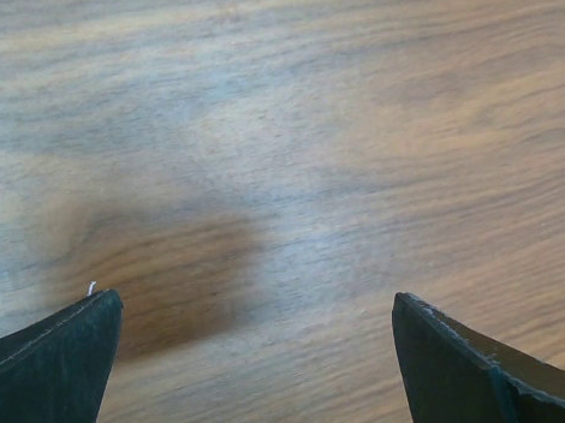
Camera-to-wood-grain countertop @ 274,79 range, in metres? Return JSON. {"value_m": 0.202}
Tell me how far into the scene point 69,146 sits, measured from the camera. Measure in metres. Return JSON. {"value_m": 0.176}
Order point 493,239 and point 29,214 by distance to the camera: which is closest? Return JSON. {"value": "point 29,214"}
If you measured straight from point 172,264 to the wood-grain countertop @ 274,79 with a ruler, what would you get, in metres? Return JSON. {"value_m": 0.089}
Measure the straight-line distance from point 135,209 to point 448,153. Measure in metres. Return JSON. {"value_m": 0.154}
